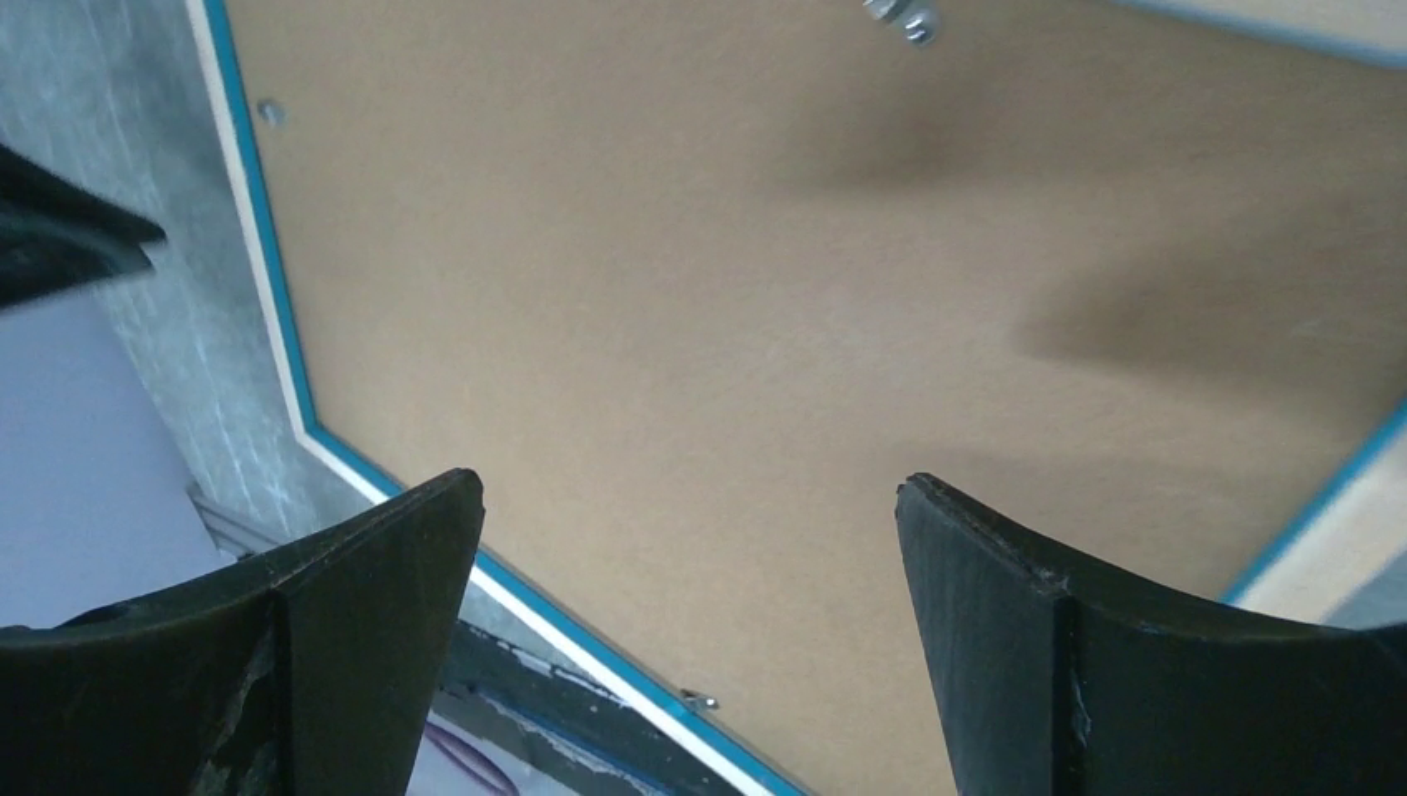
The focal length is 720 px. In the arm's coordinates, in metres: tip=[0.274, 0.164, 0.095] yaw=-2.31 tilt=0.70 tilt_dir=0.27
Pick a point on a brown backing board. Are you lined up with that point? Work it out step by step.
Brown backing board: pixel (664, 249)
Going straight down, the gripper lands at: (858, 348)
Offset right in the picture ≈ -0.066 m
Offset up in the picture ≈ 0.017 m
Picture right, in the arm's axes = (cos(yaw), sin(yaw)) = (cos(-2.31), sin(-2.31)) = (-0.674, -0.739)
Picture up, in the arm's axes = (-sin(yaw), cos(yaw)) = (0.739, -0.674)
Move = offset right * picture right + offset up * picture up = -0.066 * (-0.674, -0.739) + 0.017 * (0.739, -0.674) = (0.057, 0.037) m
Target = tip + move = (0.274, 0.164) + (0.057, 0.037) = (0.331, 0.201) m
Length of the move = sqrt(0.057^2 + 0.037^2) = 0.068 m
Lined up (within 0.02 m)? 0.068 >= 0.02, so no
